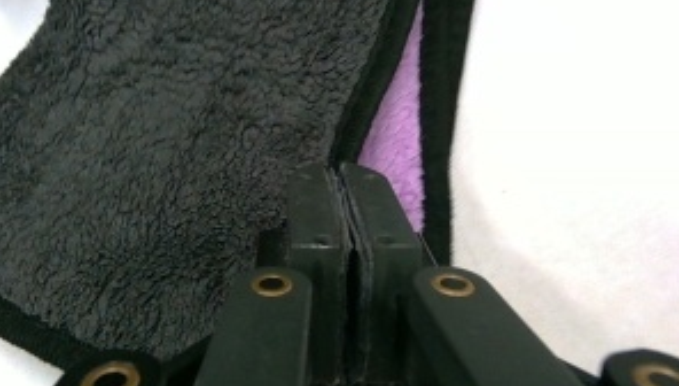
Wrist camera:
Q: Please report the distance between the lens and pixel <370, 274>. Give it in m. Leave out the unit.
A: 0.081
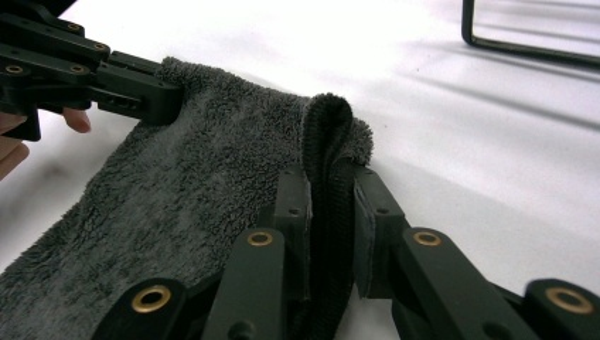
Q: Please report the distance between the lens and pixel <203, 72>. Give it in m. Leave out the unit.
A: 0.162
